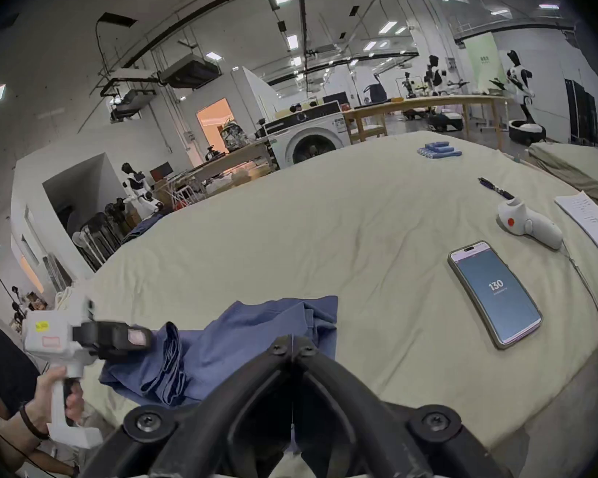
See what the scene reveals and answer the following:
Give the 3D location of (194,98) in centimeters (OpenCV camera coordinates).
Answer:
(-328.6, -457.2, 512.2)

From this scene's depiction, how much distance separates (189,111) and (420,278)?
24.852ft

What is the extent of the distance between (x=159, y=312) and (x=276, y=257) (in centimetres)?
29.2

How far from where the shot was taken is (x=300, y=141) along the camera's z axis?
4.927ft

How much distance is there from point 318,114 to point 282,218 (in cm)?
121.2

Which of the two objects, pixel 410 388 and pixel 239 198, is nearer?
pixel 410 388

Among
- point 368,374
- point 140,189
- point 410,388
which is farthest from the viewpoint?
point 140,189

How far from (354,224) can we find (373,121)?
283.8cm

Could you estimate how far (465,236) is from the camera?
26.3cm

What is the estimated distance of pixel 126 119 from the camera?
399.7 centimetres

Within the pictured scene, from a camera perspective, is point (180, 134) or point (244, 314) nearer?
point (244, 314)

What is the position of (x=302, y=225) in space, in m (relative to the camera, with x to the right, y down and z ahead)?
(0.008, -0.031, 0.472)

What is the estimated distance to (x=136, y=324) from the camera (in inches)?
14.06

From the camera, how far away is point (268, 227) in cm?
52.5

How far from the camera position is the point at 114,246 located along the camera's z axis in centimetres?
363.7

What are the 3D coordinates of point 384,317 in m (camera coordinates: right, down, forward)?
(0.102, 0.092, 0.222)

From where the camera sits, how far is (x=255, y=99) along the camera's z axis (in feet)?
17.56

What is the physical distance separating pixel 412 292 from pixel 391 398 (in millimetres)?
134

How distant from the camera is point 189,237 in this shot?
0.68 metres

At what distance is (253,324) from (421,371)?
8.69 inches

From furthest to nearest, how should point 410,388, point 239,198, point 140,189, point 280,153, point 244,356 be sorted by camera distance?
point 140,189, point 280,153, point 239,198, point 244,356, point 410,388

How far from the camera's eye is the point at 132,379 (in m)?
0.19
